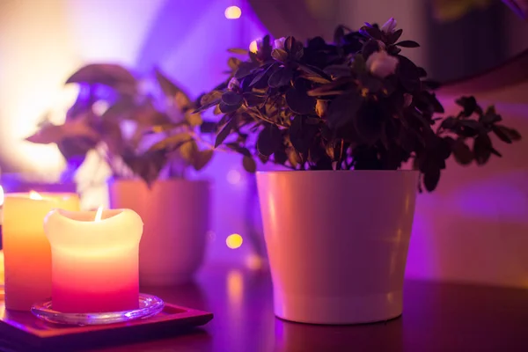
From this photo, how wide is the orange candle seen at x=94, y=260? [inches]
About 2.8in.

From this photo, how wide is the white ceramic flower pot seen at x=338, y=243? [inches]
About 5.1in.

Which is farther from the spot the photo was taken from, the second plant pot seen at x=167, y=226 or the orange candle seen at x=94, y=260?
The second plant pot.

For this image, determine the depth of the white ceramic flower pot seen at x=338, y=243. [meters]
About 0.761m.

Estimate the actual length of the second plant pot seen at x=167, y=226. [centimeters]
About 11.7cm.

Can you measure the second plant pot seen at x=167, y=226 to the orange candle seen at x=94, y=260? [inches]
About 10.4in.

